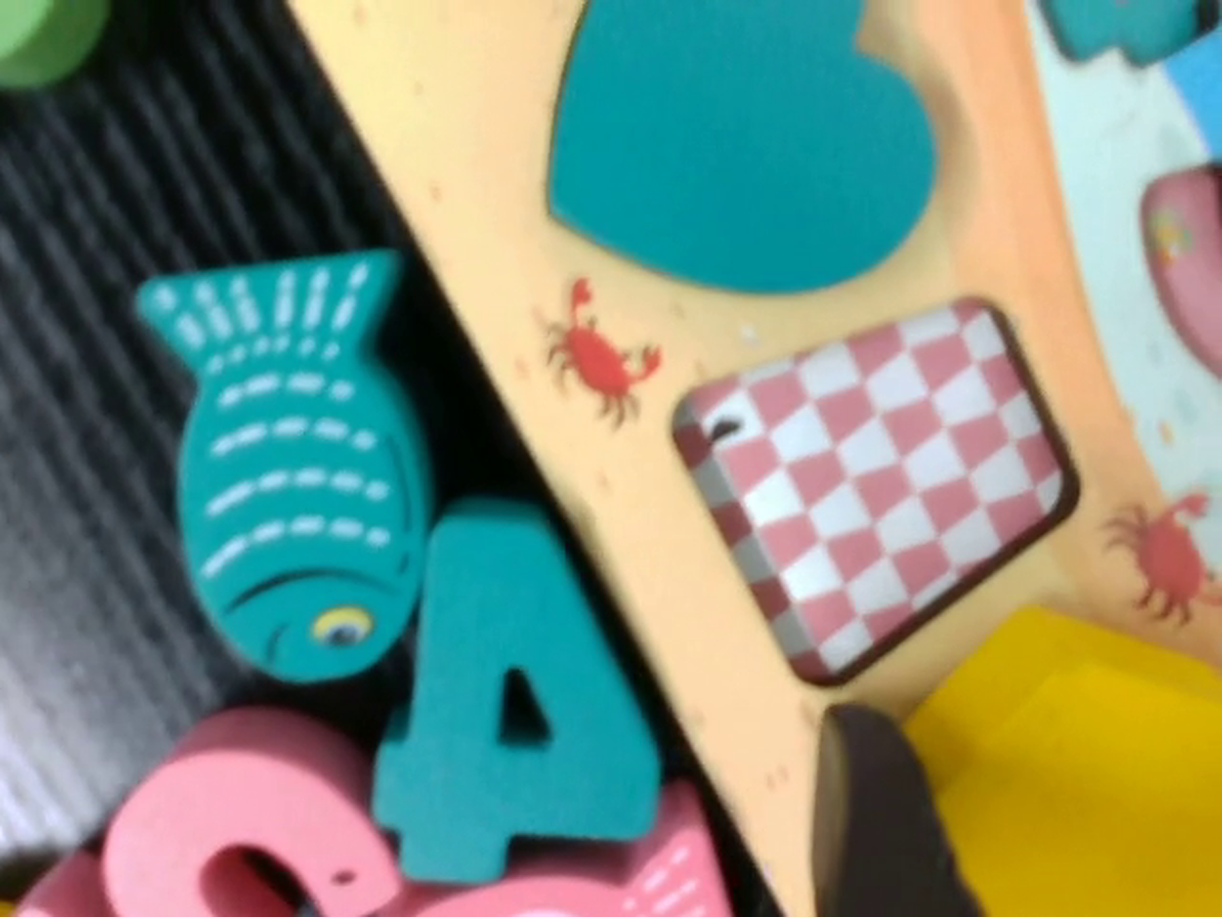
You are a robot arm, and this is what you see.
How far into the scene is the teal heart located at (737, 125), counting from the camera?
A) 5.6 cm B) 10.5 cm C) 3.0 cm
B) 10.5 cm
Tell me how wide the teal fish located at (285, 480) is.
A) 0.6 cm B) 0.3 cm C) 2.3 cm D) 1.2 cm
C) 2.3 cm
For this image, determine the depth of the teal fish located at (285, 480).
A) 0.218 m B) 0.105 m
B) 0.105 m
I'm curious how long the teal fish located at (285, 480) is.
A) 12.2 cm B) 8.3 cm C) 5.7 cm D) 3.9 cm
D) 3.9 cm
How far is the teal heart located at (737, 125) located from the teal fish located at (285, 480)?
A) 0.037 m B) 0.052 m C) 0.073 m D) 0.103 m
B) 0.052 m
